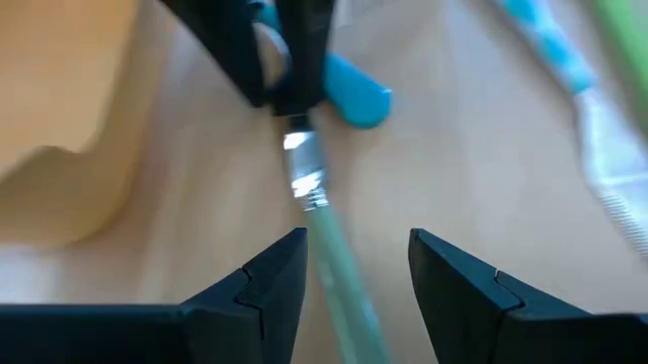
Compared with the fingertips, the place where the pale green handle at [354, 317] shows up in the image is lower.
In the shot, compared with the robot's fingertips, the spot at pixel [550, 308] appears lower.
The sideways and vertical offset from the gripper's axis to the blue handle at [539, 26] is 8.3 cm right and 7.2 cm up.
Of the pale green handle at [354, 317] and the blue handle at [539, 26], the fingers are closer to the pale green handle.
